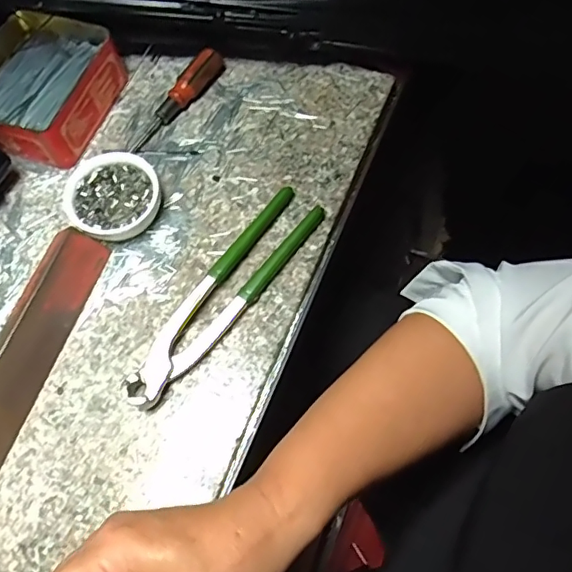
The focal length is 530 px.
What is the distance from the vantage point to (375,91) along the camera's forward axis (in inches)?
18.66

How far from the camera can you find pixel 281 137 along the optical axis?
1.510 feet

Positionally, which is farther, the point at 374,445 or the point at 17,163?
the point at 17,163

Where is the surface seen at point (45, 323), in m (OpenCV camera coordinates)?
(-0.173, 0.027, 0.380)

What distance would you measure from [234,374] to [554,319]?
20.7cm

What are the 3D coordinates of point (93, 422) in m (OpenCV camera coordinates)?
(-0.133, 0.094, 0.364)

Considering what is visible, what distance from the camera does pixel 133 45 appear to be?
493mm

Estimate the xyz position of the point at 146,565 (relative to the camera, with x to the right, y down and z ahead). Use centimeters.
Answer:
(-6.1, 12.3, 23.3)

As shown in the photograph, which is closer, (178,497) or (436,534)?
(436,534)

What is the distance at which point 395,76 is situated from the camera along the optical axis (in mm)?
500

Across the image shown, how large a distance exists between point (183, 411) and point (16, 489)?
0.387ft

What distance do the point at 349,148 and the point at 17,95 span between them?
0.291 m

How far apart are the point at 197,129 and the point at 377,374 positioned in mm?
279

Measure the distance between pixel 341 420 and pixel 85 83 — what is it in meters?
0.350

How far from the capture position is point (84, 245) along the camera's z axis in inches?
16.13

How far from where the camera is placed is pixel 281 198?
16.79 inches

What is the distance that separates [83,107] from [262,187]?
0.167 metres

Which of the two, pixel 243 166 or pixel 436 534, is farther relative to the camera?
pixel 243 166

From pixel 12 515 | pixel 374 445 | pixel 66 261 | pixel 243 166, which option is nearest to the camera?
pixel 374 445

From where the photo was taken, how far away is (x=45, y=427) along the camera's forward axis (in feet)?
1.195

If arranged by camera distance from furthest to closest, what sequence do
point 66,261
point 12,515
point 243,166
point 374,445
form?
point 243,166 → point 66,261 → point 12,515 → point 374,445

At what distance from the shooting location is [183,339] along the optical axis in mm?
386

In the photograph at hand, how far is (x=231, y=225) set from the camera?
426 millimetres
